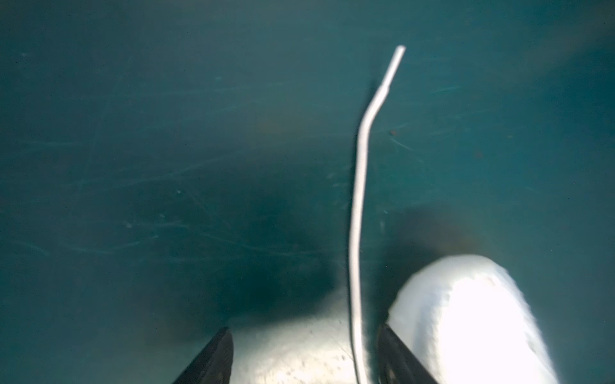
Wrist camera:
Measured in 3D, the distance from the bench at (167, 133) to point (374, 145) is 10.9 cm.
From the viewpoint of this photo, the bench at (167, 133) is 10.6 cm away.
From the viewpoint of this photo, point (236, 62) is 11.0 cm away.
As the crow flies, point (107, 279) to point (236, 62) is 11.8 cm.
